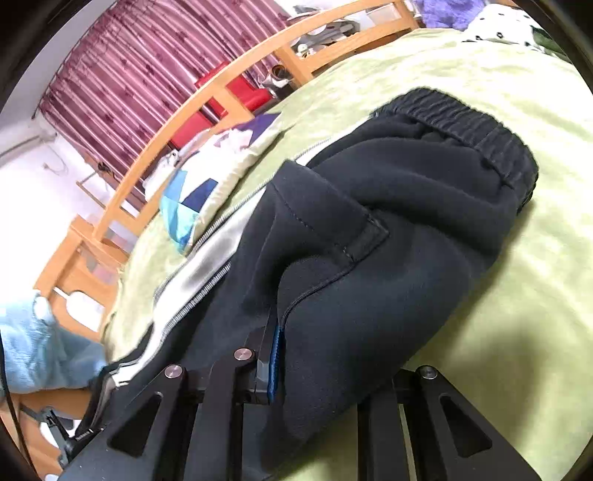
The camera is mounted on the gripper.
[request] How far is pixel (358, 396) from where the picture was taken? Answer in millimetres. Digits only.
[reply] 61
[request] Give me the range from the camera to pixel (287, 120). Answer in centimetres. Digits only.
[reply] 51.5
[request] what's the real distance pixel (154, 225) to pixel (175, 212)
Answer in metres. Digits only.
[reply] 0.512
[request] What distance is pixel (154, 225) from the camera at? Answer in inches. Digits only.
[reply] 30.1
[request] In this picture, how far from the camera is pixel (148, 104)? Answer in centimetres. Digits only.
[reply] 138.8
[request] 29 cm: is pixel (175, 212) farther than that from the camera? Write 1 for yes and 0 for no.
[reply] 1
